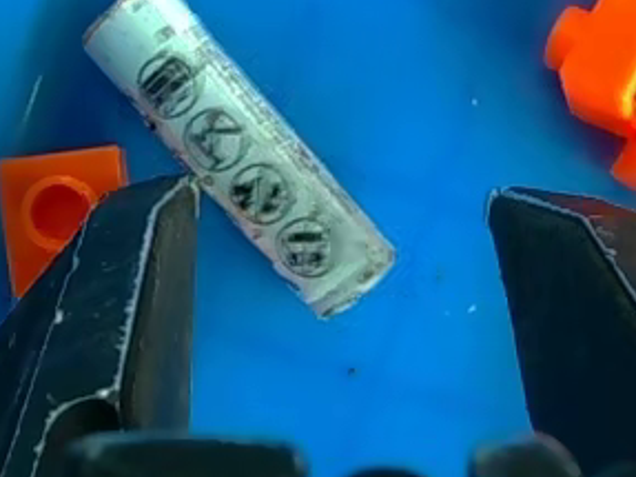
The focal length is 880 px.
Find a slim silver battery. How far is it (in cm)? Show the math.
Location: (149, 41)
Opposite edges: (116, 2), (362, 291)
Apparent span = √((362 − 116)² + (291 − 2)²) = 380 px
Actual span ≈ 5.3 cm
Distance = focal length × actual span / apparent span = 880 × 5.3 / 380 = 12.3 cm
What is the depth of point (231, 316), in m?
0.14
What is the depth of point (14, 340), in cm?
7.2
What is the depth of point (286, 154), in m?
0.13
